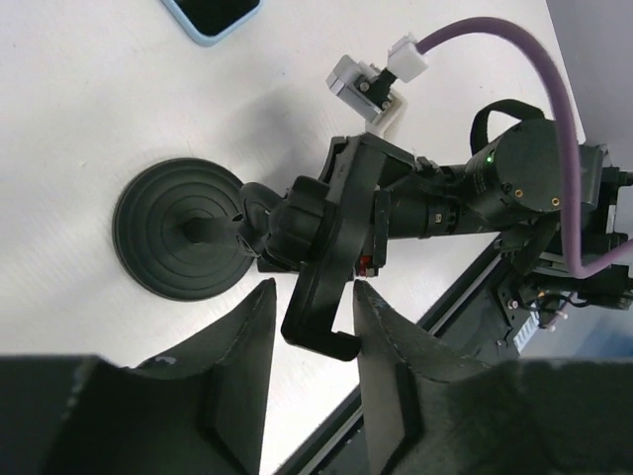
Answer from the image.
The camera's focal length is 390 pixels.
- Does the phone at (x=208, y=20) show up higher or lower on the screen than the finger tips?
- Higher
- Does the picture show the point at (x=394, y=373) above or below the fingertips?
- Below
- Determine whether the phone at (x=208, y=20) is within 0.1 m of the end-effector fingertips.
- No
